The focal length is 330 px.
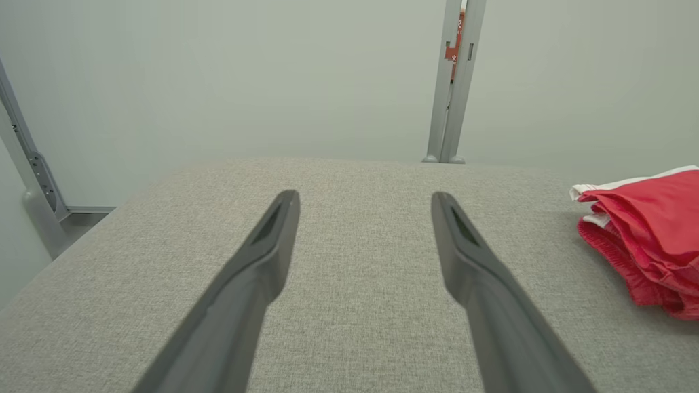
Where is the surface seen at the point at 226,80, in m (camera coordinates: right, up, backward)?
(-0.269, 0.254, -0.720)

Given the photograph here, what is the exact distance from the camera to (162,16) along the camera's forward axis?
0.66 metres

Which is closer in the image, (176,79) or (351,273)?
(351,273)

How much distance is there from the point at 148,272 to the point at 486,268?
297 millimetres

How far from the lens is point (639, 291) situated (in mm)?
236

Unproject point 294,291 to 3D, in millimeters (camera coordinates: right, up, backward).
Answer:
(-43, -74, -262)

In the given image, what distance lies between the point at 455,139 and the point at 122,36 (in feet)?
2.50

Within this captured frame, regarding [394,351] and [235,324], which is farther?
[394,351]

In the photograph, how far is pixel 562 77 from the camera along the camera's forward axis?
2.280ft

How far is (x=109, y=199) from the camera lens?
877 millimetres

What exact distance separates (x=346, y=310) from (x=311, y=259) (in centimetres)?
6.2

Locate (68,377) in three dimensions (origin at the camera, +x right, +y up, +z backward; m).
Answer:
(-0.180, -0.117, -0.211)

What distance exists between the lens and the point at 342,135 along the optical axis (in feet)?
2.57

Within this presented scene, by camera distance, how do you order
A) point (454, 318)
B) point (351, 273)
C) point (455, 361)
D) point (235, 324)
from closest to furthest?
1. point (235, 324)
2. point (455, 361)
3. point (454, 318)
4. point (351, 273)

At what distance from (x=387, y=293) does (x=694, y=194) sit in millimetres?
284

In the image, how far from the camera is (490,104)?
73.4cm

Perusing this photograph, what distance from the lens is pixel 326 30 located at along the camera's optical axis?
66.7cm

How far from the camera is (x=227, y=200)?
1.257ft

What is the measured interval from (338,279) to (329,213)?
0.09 metres

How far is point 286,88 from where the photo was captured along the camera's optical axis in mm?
728

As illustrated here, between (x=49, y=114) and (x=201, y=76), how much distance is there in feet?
1.29

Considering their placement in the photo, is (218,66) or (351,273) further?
(218,66)

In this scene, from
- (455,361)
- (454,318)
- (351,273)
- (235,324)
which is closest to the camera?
(235,324)
